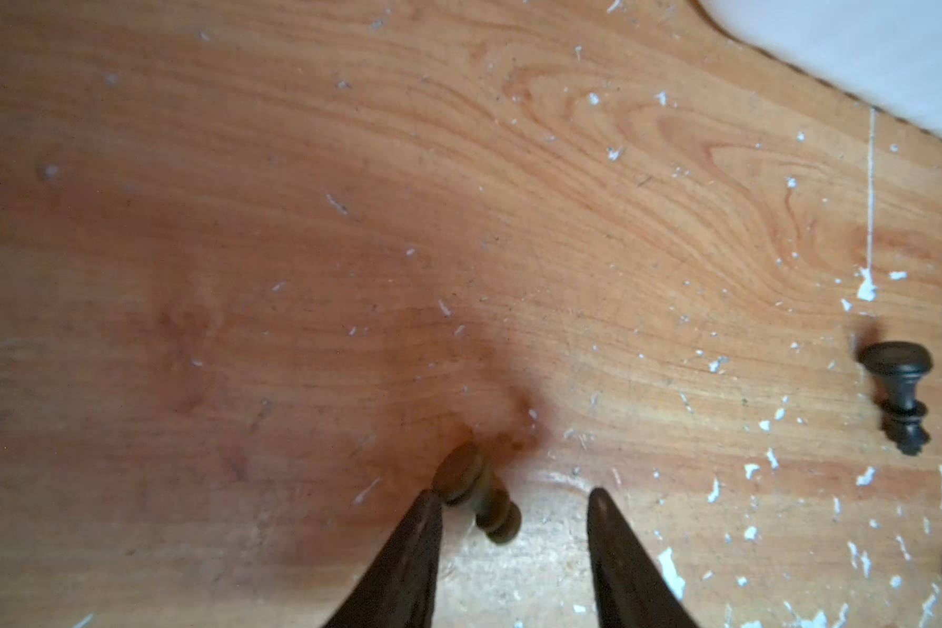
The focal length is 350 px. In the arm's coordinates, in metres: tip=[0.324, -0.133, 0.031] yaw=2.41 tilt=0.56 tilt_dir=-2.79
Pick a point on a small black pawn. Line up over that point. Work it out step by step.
Small black pawn: pixel (900, 363)
Spot straight below the gripper: (500, 486)
Gap right in the picture ≈ 0.157 m
Gap up in the picture ≈ 0.031 m
Picture right, in the arm's axes = (cos(yaw), sin(yaw)) = (cos(2.41), sin(2.41)) = (-0.744, 0.668)
Picture up, in the arm's axes = (-sin(yaw), cos(yaw)) = (-0.668, -0.744)
Move = gap right × picture right + gap up × picture up = 0.157 × (-0.744, 0.668) + 0.031 × (-0.668, -0.744) = (-0.138, 0.082) m
Target = tip + move = (0.324, -0.133) + (-0.138, 0.082) = (0.186, -0.051) m
Length of the move = √((-0.138)² + 0.082²) = 0.161 m
Lined up already (within 0.02 m)? 0.161 ≥ 0.02, so no
